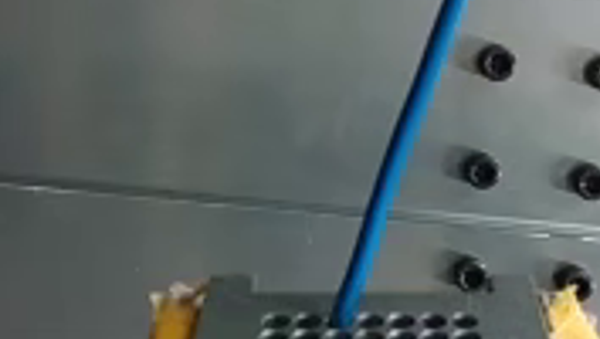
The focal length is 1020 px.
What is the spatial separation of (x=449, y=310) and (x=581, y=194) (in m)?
0.17

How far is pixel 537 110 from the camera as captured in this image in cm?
27.9

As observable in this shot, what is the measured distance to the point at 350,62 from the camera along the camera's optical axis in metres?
0.28

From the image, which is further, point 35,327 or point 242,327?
point 35,327

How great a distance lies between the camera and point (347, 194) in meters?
0.29

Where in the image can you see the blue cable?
(425, 76)

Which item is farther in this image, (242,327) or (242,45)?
(242,45)

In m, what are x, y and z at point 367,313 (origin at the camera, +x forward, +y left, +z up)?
(0.116, -0.008, -0.017)

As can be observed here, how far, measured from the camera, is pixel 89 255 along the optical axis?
294mm

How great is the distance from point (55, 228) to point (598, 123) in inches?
6.09

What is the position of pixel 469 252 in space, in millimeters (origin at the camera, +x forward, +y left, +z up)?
(287, -48, -24)

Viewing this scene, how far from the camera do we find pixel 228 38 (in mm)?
280

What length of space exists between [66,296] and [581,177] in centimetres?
15.0

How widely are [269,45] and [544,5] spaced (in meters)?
0.07

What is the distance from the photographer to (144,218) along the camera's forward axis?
0.953ft

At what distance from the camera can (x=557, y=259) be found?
11.27 inches

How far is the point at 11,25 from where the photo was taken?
282 mm
